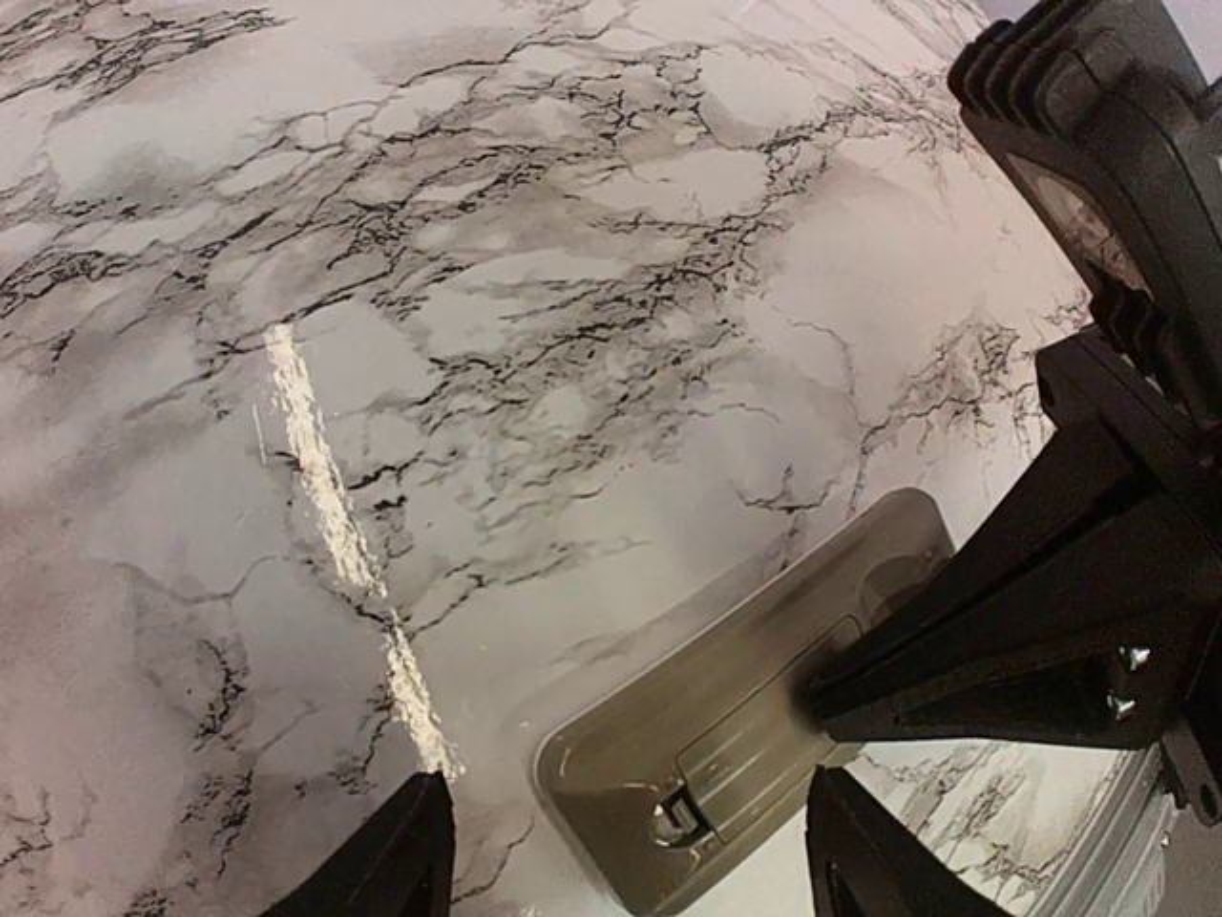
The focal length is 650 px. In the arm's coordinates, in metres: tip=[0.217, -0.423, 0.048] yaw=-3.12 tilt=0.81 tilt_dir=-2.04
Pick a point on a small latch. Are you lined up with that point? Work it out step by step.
Small latch: pixel (671, 818)
Spot straight below the gripper: (584, 785)
Error right in the picture ≈ 0.017 m
Error up in the picture ≈ -0.008 m
Picture right, in the arm's axes = (cos(yaw), sin(yaw)) = (cos(-3.12), sin(-3.12)) = (-1.000, -0.022)
Picture up, in the arm's axes = (-sin(yaw), cos(yaw)) = (0.022, -1.000)
Move = error right · picture right + error up · picture up = 0.017 · (-1.000, -0.022) + (-0.008) · (0.022, -1.000) = (-0.017, 0.008) m
New position = tip + move = (0.217, -0.423) + (-0.017, 0.008) = (0.200, -0.415) m
Distance to move = √((-0.017)² + 0.008²) = 0.019 m
Lined up (within 0.02 m)? 0.019 < 0.02, so yes
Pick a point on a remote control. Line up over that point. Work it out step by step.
Remote control: pixel (716, 696)
Spot straight below the gripper: (584, 785)
Error right in the picture ≈ 0.028 m
Error up in the picture ≈ 0.015 m
Picture right, in the arm's axes = (cos(yaw), sin(yaw)) = (cos(-3.12), sin(-3.12)) = (-1.000, -0.022)
Picture up, in the arm's axes = (-sin(yaw), cos(yaw)) = (0.022, -1.000)
Move = error right · picture right + error up · picture up = 0.028 · (-1.000, -0.022) + 0.015 · (0.022, -1.000) = (-0.028, -0.016) m
New position = tip + move = (0.217, -0.423) + (-0.028, -0.016) = (0.189, -0.439) m
Distance to move = √((-0.028)² + (-0.016)²) = 0.032 m
Already lined up (within 0.02 m)? 0.032 ≥ 0.02, so no
